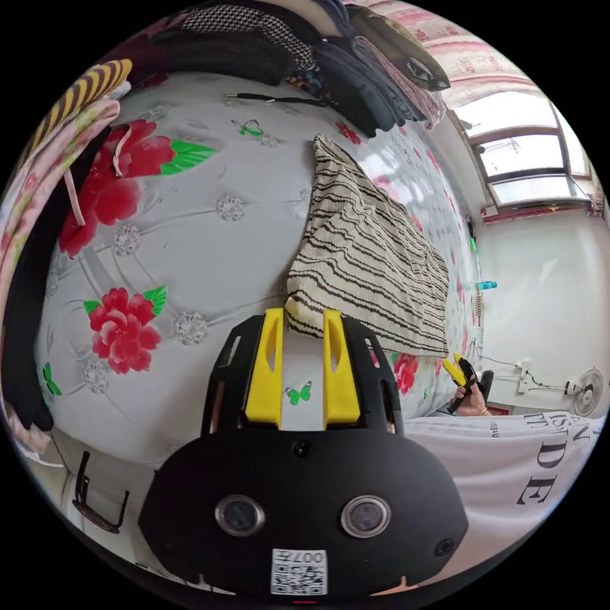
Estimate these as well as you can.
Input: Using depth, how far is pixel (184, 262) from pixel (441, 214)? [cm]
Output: 108.0 cm
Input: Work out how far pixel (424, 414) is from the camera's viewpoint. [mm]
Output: 473 mm
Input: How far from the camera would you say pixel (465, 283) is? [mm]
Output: 925 mm
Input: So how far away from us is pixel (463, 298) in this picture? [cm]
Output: 84.2 cm
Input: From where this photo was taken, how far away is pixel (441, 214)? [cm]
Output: 69.1 cm
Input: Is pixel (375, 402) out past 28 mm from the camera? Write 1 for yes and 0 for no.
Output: 1
